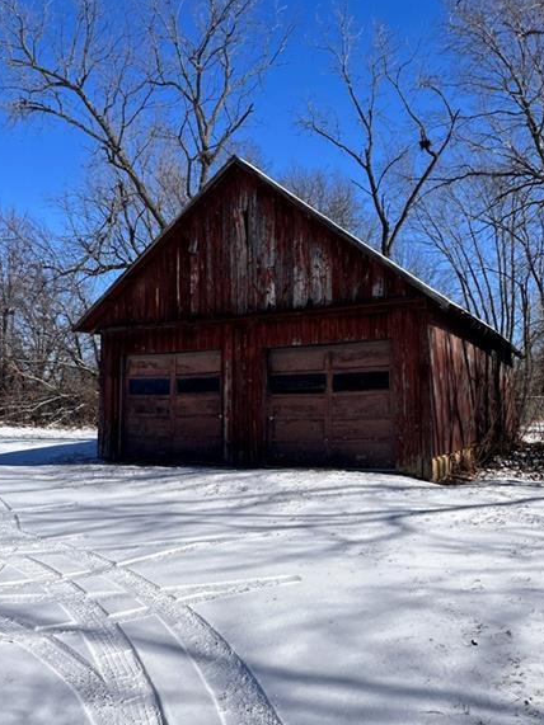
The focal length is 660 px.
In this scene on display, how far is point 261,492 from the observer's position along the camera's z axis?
338 inches

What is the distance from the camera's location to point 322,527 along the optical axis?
6498 millimetres

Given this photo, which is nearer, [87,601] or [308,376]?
[87,601]

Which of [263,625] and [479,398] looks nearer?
[263,625]

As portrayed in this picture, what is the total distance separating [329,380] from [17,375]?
722 inches

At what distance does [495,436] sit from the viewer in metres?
15.1

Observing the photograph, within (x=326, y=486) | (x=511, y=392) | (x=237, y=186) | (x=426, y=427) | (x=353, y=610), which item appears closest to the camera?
(x=353, y=610)

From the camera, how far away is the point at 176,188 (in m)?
29.4

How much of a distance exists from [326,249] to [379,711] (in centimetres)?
919

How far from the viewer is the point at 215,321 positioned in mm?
12384

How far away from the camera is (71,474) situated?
11.1 meters

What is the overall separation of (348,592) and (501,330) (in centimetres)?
3084

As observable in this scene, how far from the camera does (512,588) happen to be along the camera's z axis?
4451 millimetres

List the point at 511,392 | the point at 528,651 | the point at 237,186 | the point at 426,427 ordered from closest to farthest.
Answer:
the point at 528,651
the point at 426,427
the point at 237,186
the point at 511,392

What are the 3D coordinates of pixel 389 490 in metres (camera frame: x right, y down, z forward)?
(1.52, 1.66, 8.47)

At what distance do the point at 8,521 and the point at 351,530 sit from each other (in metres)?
3.71

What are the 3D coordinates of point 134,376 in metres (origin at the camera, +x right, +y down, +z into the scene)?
(-2.82, 0.29, 13.56)

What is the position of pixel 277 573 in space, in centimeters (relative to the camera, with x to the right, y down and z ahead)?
(4, 157, 490)

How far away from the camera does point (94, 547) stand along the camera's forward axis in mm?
5878

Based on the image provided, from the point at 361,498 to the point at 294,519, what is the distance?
1343 mm

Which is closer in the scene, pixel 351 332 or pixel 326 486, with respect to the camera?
pixel 326 486

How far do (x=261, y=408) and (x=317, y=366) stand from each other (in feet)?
4.25

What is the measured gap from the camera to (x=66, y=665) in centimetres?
340
